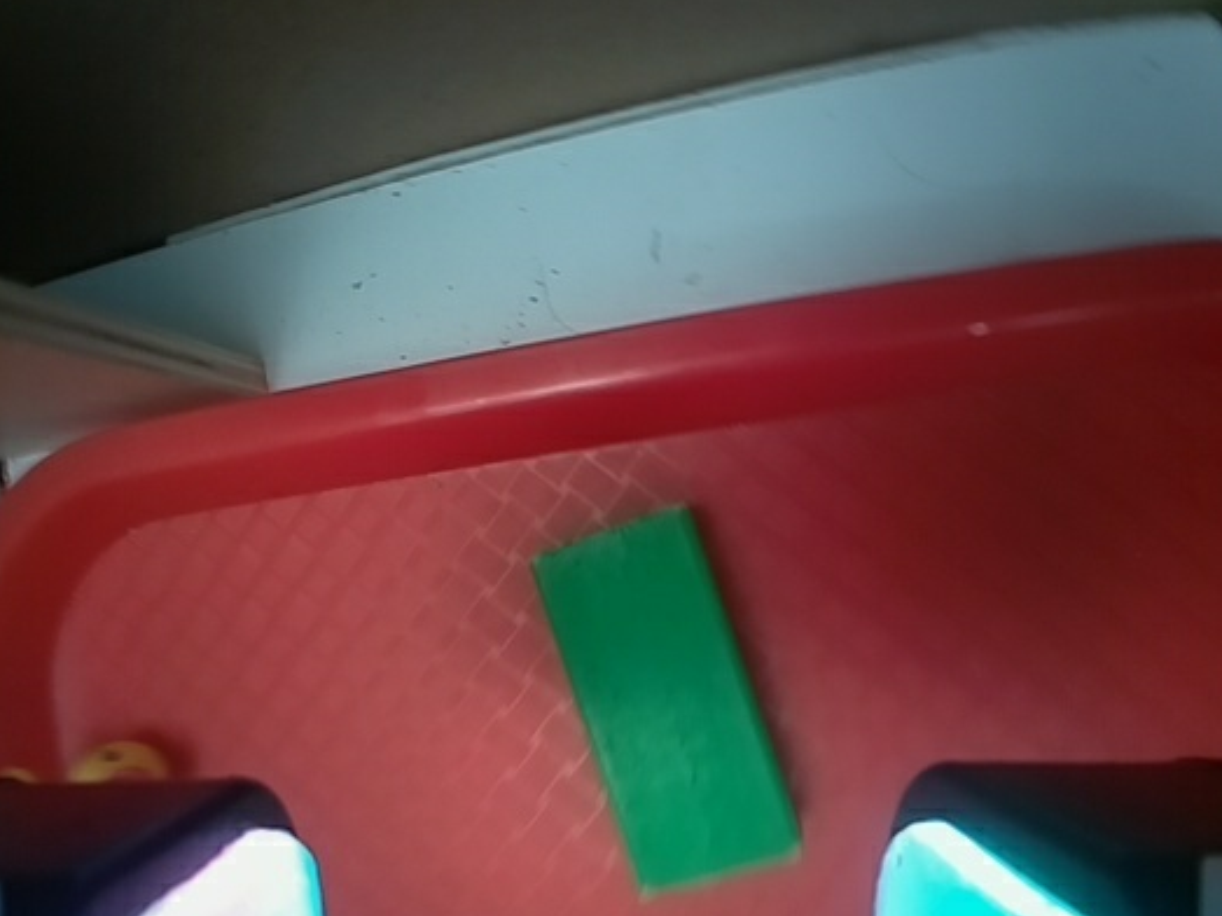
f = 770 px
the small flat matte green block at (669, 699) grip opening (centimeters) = 3
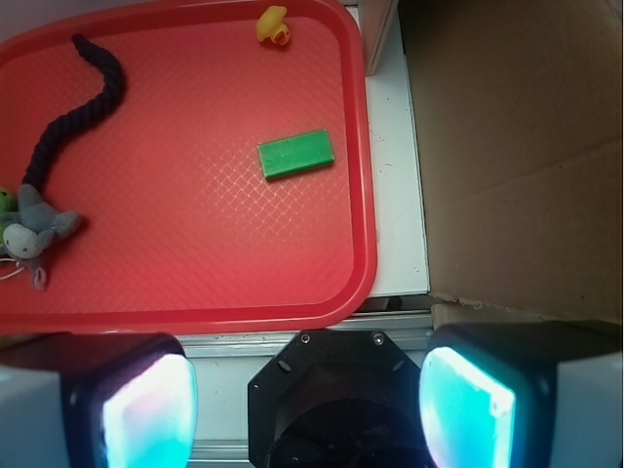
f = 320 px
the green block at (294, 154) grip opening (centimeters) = 3
